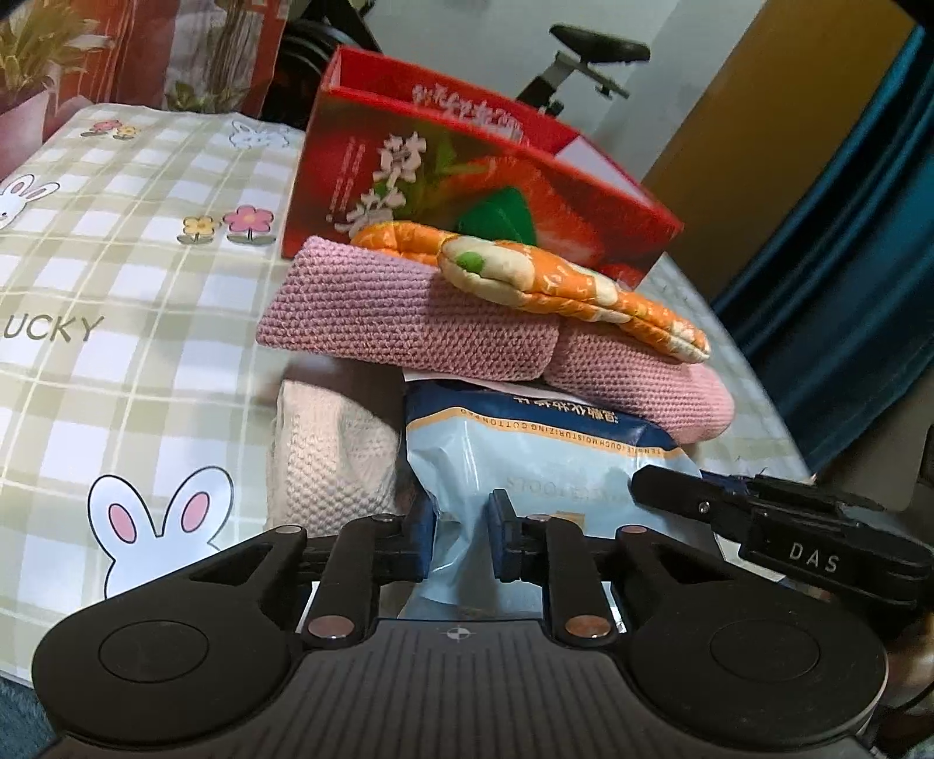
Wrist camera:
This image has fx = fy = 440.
width of the pink knit cloth at (345, 301) more than 1 in? True or false?
Answer: True
Toward the pink knit cloth at (345, 301), does the red cardboard box at (403, 140) need to move up or down in the image?
Answer: Down
